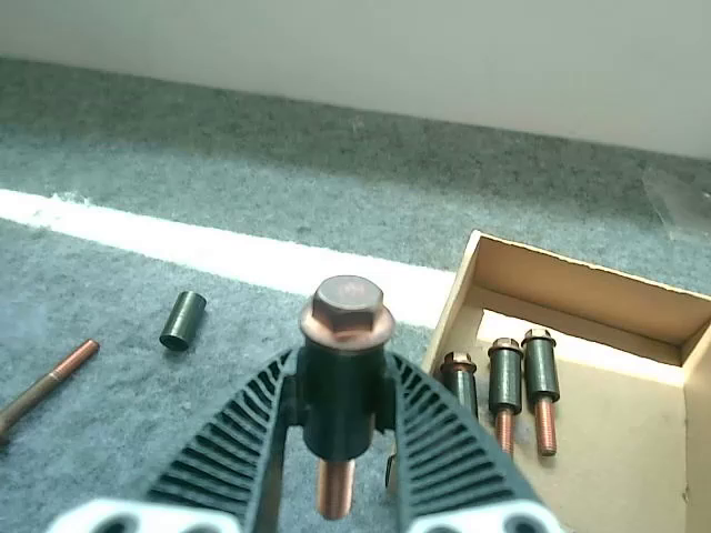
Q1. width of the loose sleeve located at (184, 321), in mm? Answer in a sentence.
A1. The estimated width of the loose sleeve located at (184, 321) is 18 mm.

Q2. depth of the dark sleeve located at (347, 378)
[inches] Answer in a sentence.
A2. Seen from the camera, the dark sleeve located at (347, 378) lies at a depth of 4.3 in.

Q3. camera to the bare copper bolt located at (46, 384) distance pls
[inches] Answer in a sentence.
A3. In this image, the depth of the bare copper bolt located at (46, 384) is roughly 11.1 in.

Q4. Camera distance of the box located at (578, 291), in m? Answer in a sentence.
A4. The estimated depth of the box located at (578, 291) from the camera is 0.315 m.

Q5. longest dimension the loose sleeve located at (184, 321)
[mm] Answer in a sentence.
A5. The real-world length of the loose sleeve located at (184, 321) comes to approximately 38 mm.

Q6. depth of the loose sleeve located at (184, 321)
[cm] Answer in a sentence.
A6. The camera is separated from the loose sleeve located at (184, 321) by 30.5 cm.

